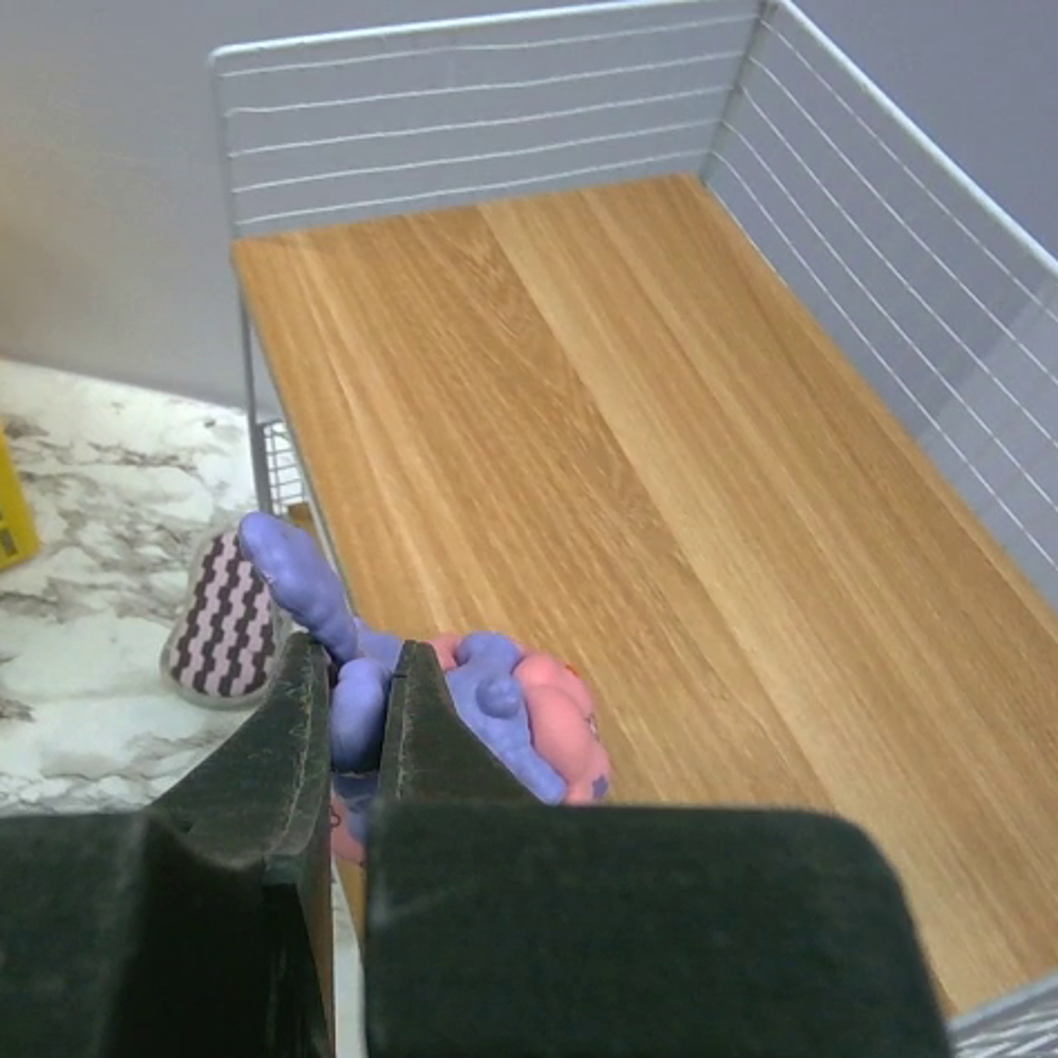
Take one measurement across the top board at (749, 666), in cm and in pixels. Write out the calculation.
Real size ≈ 29.2 cm
Edge pixels: (382, 219), (1011, 985)
Size in the image = √((1011 − 382)² + (985 − 219)²) = 991 px
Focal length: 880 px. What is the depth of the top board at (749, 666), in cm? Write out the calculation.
Distance from the camera = focal length × real size ÷ size in the image = 880 × 29.2 ÷ 991 = 25.9 cm
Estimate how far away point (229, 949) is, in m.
0.050
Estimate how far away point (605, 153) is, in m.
0.338
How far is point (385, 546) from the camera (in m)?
0.246
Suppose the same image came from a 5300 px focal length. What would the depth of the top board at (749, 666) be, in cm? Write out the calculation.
Distance from the camera = focal length × real size ÷ size in the image = 5300 × 29.2 ÷ 991 = 156.2 cm
